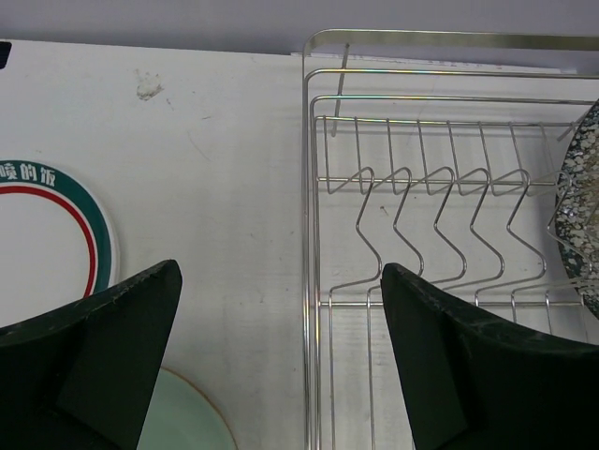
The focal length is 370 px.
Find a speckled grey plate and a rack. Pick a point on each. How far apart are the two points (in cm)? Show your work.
Speckled grey plate: at (581, 161), depth ≈ 31.1 cm
Rack: at (444, 183), depth ≈ 35.5 cm
Gap across the image ≈ 10.2 cm
Depth gap = 35.5 - 31.1 = 4.4 cm
Distance = √(gap across the image² + depth gap²) = √(10.2² + 4.4²) = 11.1 cm
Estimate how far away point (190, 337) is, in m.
0.310
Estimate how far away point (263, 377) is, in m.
0.303
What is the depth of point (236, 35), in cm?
38.6
